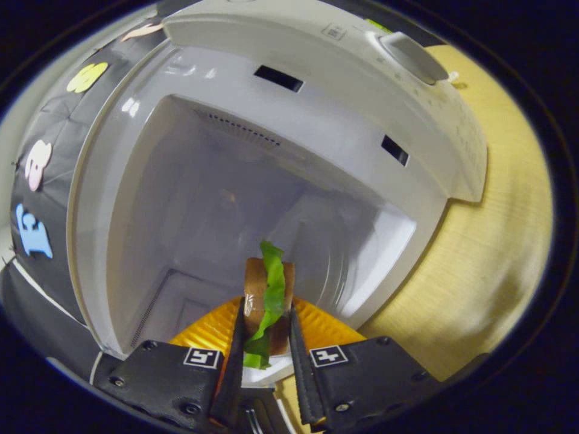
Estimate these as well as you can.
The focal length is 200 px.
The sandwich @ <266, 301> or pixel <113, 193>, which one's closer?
Pixel <113, 193>.
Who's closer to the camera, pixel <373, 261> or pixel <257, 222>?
Pixel <373, 261>.
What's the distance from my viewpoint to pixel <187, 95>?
Approximately 2.5 in.
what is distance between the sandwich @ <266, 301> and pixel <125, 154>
Approximately 4.7 in.
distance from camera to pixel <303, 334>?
Approximately 3.2 in.
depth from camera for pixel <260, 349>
Approximately 3.4 in.
